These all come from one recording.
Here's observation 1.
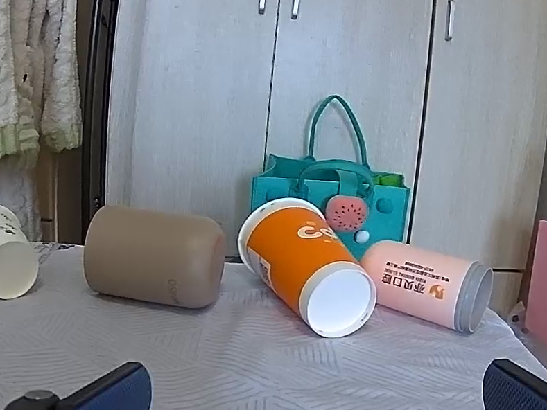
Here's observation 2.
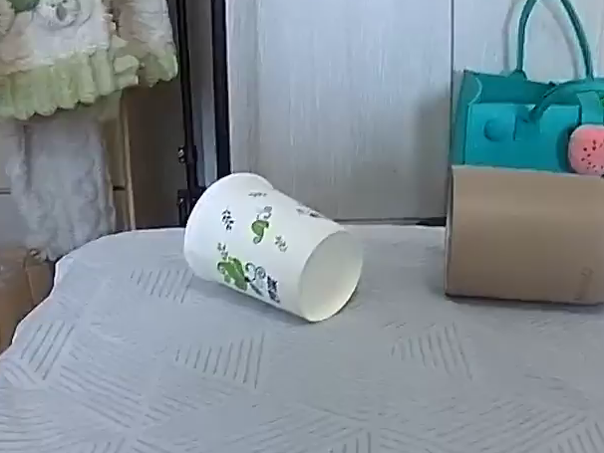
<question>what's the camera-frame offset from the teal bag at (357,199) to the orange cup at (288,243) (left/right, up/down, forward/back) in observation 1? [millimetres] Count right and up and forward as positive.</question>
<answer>-100, -86, -514</answer>
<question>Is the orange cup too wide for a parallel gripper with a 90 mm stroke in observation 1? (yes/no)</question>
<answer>no</answer>
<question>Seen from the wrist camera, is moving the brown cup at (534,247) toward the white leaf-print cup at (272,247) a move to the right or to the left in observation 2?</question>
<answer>left</answer>
